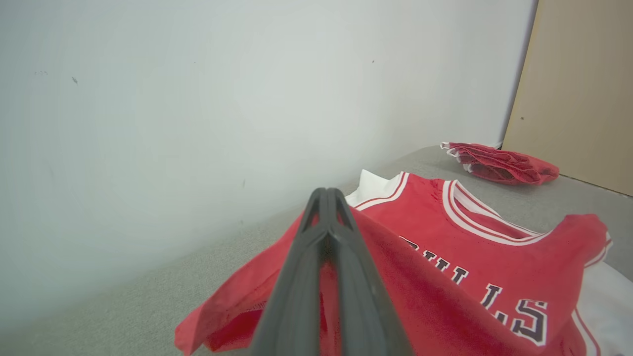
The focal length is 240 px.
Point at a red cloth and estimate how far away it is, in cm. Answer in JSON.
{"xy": [506, 167], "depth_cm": 38.0}
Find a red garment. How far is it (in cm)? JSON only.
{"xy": [521, 280], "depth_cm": 22.2}
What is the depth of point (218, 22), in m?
0.394
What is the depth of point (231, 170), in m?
0.490
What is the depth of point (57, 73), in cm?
30.7
